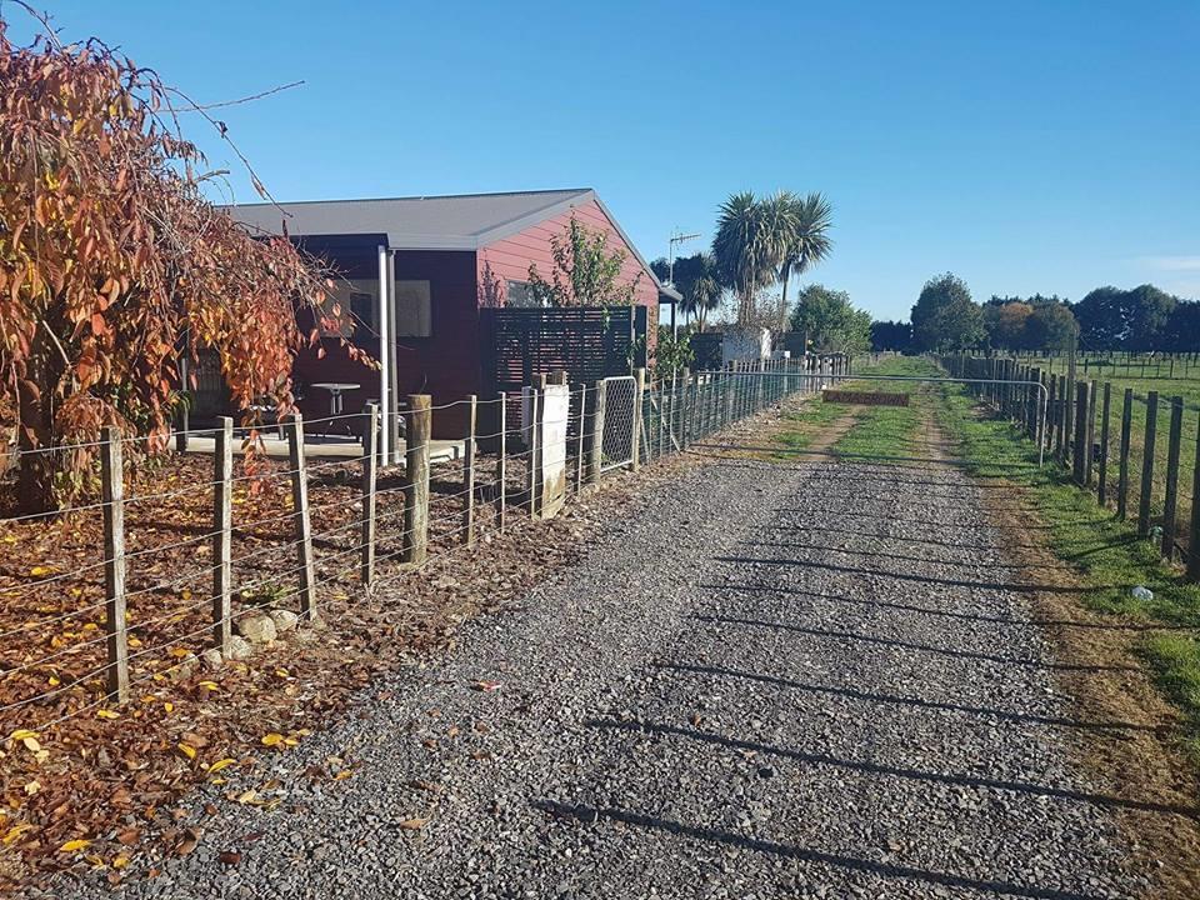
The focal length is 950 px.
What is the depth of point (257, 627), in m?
5.69
